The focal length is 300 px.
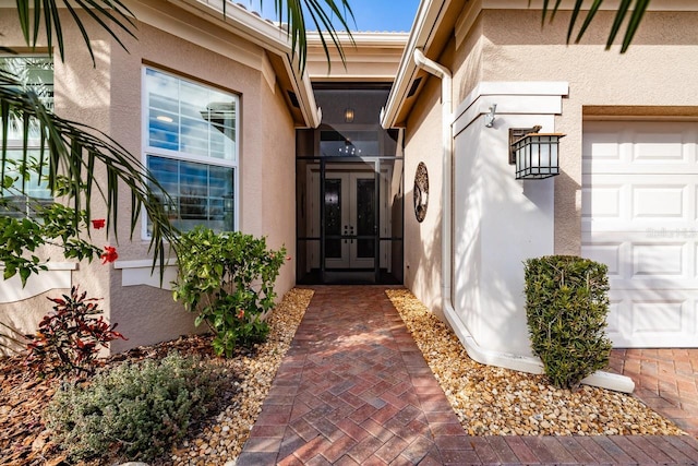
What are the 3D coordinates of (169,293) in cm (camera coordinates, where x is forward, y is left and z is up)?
(363, 216, -72)

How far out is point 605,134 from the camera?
11.5 feet

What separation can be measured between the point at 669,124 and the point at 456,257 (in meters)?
2.79

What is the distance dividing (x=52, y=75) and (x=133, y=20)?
1.11 m

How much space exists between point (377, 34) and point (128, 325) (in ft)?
24.8

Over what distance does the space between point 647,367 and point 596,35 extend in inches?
138

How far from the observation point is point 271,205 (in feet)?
16.1

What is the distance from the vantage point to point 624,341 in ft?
11.6

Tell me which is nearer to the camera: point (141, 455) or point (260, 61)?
point (141, 455)

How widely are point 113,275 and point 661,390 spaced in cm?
555

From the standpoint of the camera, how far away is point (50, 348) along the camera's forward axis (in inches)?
112

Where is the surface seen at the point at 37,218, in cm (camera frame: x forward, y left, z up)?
(336, 346, 16)

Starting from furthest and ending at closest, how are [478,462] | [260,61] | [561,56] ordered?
1. [260,61]
2. [561,56]
3. [478,462]

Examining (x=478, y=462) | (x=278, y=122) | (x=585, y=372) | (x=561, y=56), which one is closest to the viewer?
(x=478, y=462)

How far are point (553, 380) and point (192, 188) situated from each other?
4.45 metres

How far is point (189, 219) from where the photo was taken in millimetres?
3812

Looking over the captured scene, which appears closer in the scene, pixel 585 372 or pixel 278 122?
pixel 585 372

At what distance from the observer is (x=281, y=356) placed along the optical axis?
11.2 feet

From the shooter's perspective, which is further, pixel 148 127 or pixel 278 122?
pixel 278 122

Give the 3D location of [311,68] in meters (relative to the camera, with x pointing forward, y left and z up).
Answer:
(7.54, 0.94, 4.11)

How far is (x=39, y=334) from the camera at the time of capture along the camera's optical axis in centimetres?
281

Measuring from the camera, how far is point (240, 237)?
3.54m

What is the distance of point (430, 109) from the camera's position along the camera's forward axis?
506cm
